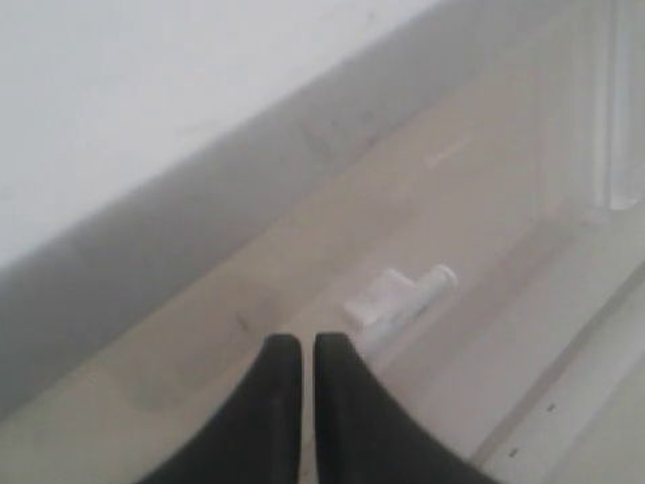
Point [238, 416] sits 8.5 centimetres from the camera.
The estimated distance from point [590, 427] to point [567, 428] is 1.0 centimetres.
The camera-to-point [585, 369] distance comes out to 29.9 centimetres.
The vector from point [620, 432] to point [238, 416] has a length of 24.9 centimetres.
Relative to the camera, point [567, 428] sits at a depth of 28.6 centimetres.
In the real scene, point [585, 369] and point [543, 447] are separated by 4.2 centimetres, point to point.
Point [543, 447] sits 28.1 centimetres from the camera.
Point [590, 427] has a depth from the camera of 28.7 centimetres.
